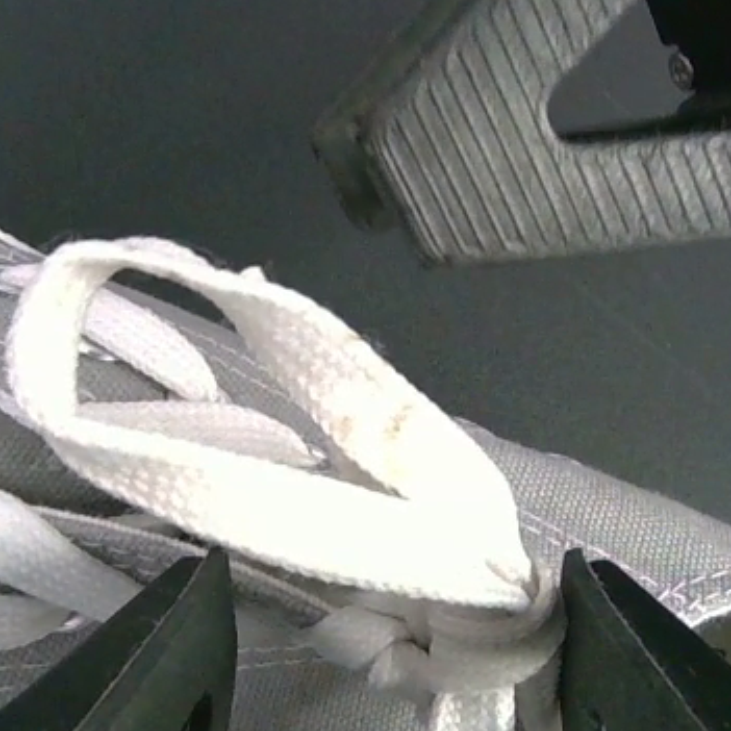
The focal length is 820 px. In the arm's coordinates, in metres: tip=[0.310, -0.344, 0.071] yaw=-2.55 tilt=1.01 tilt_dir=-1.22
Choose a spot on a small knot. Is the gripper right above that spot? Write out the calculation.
Small knot: at (430, 659)
Where the gripper would land: (393, 601)
Offset right in the picture: about 0.003 m
Offset up in the picture: about -0.007 m
Picture right, in the arm's axes = (cos(yaw), sin(yaw)) = (cos(-2.55), sin(-2.55)) = (-0.830, -0.558)
Picture up, in the arm's axes = (-sin(yaw), cos(yaw)) = (0.558, -0.830)
Move = offset right * picture right + offset up * picture up = 0.003 * (-0.830, -0.558) + (-0.007) * (0.558, -0.830) = (-0.006, 0.004) m
Target = tip + move = (0.310, -0.344) + (-0.006, 0.004) = (0.304, -0.340) m
Distance to move = sqrt((-0.006)^2 + 0.004^2) = 0.007 m
Lined up (within 0.02 m)? 0.007 < 0.02, so yes
